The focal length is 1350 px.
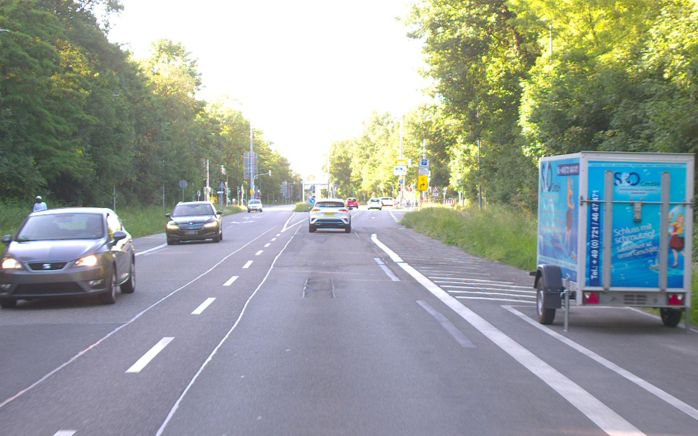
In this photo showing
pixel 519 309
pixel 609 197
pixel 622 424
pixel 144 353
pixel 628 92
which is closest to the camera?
pixel 622 424

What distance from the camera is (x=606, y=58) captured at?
44.8 metres

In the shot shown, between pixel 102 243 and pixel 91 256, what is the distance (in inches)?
15.9

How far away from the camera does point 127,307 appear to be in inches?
741

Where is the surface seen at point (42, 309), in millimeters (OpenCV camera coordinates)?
(-4331, 1282, 19013)

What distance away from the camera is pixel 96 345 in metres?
14.0

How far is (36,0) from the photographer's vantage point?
230 feet

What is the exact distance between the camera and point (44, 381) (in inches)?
444

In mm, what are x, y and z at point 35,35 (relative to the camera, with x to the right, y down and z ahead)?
(-15826, -9180, 67930)

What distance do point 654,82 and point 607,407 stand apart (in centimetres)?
3076

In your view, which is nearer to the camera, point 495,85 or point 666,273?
point 666,273

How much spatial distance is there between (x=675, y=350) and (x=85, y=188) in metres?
67.8

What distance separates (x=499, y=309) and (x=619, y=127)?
25.6 metres

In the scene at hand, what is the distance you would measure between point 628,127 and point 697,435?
3458 centimetres

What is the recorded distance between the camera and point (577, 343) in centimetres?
1458

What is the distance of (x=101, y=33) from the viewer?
260ft

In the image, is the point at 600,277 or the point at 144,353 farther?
the point at 600,277

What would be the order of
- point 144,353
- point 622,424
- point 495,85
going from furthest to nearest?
point 495,85 > point 144,353 > point 622,424

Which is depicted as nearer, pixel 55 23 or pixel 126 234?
pixel 126 234

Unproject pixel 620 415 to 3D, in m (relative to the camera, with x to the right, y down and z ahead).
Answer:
(1.96, 1.42, 9.74)

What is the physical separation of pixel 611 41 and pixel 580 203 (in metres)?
31.8

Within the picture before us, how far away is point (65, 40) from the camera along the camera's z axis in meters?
76.9

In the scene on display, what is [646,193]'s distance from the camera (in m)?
15.5
